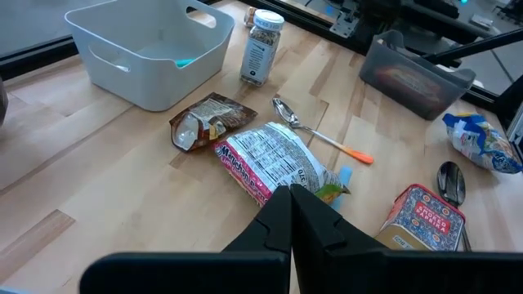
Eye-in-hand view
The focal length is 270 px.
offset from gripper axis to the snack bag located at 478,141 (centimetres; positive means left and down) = (-31.4, 6.9)
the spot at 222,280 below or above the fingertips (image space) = below
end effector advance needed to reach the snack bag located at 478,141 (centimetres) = 28.2
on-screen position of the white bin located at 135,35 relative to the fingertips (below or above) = above
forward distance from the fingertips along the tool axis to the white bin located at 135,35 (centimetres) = 37.5
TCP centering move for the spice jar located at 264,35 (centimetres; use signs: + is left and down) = (1.1, -8.0)
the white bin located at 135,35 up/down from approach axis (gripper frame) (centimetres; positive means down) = -8.5
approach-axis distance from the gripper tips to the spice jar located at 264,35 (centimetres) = 32.2
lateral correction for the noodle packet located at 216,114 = left
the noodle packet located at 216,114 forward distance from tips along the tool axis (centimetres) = 24.9
